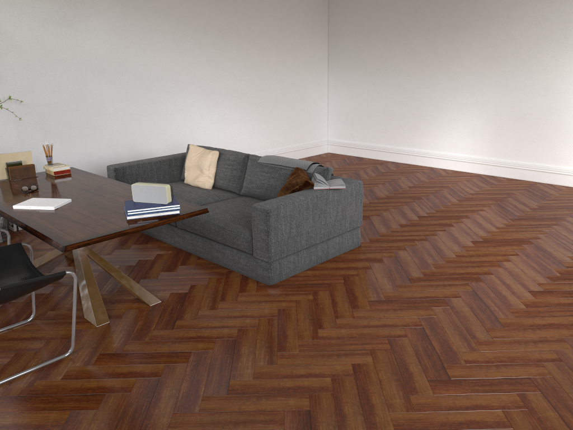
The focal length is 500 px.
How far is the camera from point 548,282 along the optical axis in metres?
3.95

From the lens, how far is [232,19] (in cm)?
745

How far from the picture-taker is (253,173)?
5.13 metres

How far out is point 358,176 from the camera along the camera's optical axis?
302 inches

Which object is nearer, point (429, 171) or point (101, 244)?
point (101, 244)

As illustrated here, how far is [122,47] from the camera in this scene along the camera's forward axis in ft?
20.8

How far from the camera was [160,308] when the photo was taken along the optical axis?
3.66m

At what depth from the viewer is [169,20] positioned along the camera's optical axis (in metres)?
6.72

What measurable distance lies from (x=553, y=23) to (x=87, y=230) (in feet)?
21.0

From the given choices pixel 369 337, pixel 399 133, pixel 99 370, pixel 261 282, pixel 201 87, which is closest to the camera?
pixel 99 370

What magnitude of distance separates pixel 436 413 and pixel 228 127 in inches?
240

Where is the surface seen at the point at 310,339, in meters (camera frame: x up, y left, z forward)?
(-0.73, -0.15, 3.22)

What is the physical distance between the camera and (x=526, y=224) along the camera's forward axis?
532 cm

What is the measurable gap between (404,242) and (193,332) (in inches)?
95.1

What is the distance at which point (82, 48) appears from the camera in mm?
5984

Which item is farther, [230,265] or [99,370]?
[230,265]

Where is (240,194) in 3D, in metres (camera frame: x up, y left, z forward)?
(0.33, 0.49, 5.31)

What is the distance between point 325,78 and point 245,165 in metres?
4.59

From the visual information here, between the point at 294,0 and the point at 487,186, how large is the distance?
4.38 m

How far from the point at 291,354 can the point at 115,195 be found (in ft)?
6.14

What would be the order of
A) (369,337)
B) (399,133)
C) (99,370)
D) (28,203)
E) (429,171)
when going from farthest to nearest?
(399,133) > (429,171) > (28,203) > (369,337) > (99,370)

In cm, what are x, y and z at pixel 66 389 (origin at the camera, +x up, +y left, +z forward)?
(-91, 122, 277)

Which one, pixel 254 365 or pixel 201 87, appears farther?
pixel 201 87
